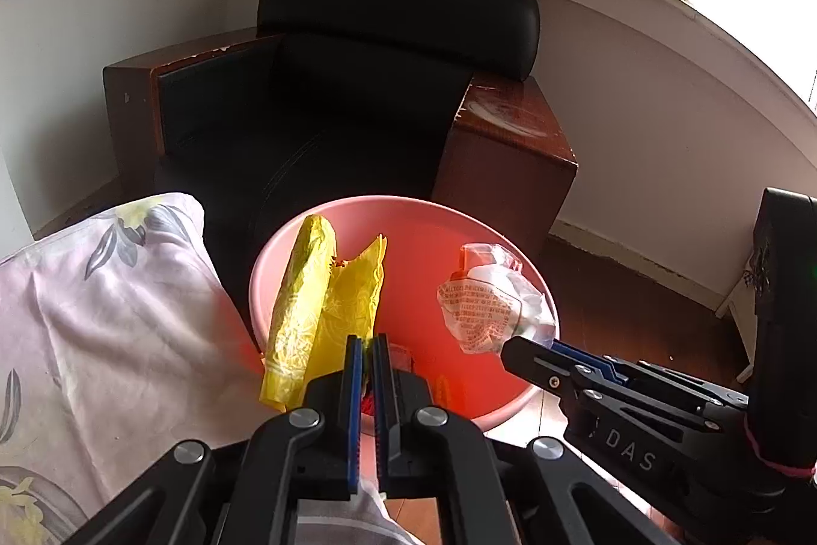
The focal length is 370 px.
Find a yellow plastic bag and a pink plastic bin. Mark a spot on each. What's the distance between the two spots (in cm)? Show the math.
Yellow plastic bag: pixel (298, 305), depth ≈ 14.7 cm
Pink plastic bin: pixel (425, 234), depth ≈ 35.0 cm
Gap across the image ≈ 9.1 cm
Depth gap = 35.0 − 14.7 = 20.3 cm
Straight-line distance = √(gap across the image² + depth gap²) = √(9.1² + 20.3²) = 22.2 cm
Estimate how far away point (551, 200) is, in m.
0.46
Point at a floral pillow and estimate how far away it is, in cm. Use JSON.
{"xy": [77, 332], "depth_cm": 21.3}
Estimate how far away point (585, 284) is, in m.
1.12
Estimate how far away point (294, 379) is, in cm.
13.4
